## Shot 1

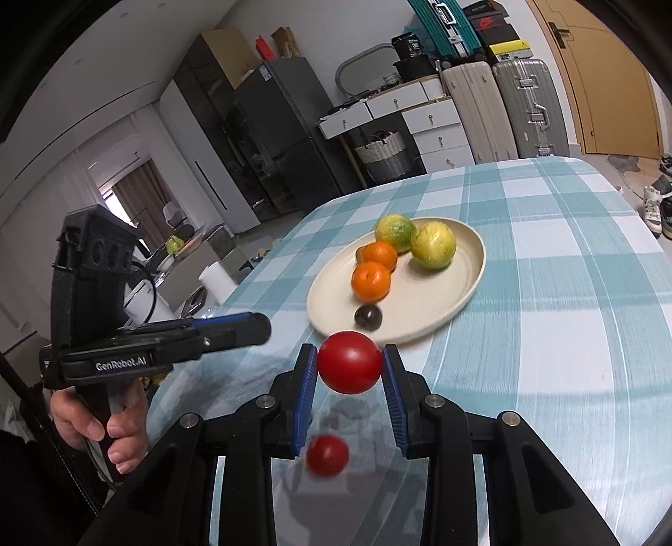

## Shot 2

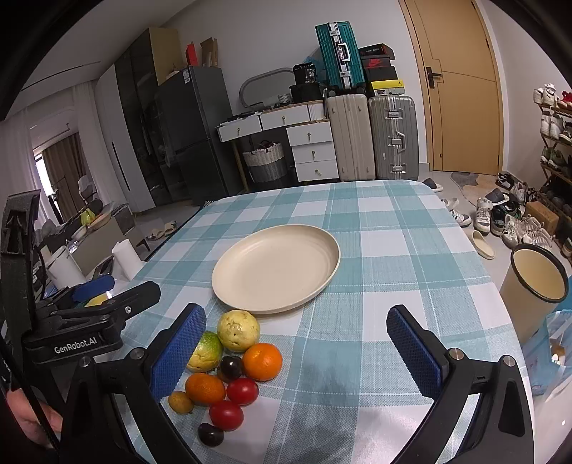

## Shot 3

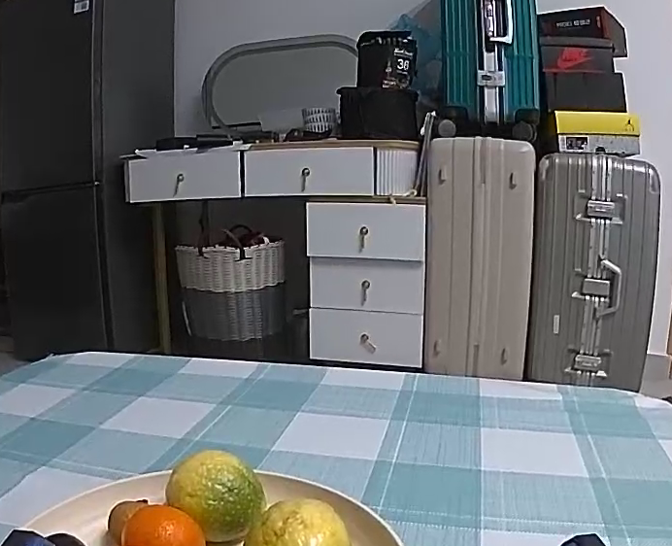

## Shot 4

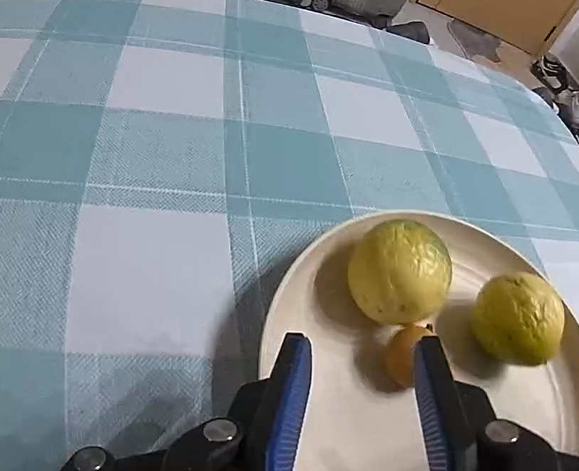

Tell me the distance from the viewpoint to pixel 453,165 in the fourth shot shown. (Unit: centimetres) Pixel 453,165 in the fourth shot shown has a depth from the camera of 32.1 cm.
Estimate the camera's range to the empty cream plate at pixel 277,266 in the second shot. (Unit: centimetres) Along the camera's viewing axis, the empty cream plate at pixel 277,266 in the second shot is 34.9 cm out.
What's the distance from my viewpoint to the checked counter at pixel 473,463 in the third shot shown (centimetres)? Measured from the camera, the checked counter at pixel 473,463 in the third shot shown is 39.6 cm away.
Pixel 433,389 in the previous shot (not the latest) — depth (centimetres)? From the lens, pixel 433,389 in the previous shot (not the latest) is about 54.3 cm away.
